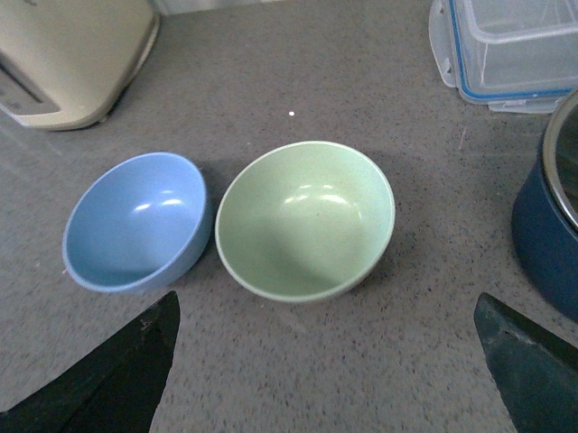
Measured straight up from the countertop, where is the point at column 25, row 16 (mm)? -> Around 139 millimetres.
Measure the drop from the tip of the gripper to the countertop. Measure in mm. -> Around 172 millimetres.
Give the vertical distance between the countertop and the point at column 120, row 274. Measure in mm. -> Around 23 millimetres.
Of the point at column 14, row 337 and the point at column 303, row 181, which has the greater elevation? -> The point at column 303, row 181.
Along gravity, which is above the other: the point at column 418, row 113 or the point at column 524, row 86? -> The point at column 524, row 86.
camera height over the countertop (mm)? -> Around 269 millimetres.
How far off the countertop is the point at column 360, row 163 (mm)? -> Around 51 millimetres.
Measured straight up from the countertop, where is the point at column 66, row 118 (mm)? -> Around 33 millimetres.
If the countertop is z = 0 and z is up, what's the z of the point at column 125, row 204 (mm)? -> Around 27 millimetres.
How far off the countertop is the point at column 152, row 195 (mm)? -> Around 19 millimetres.
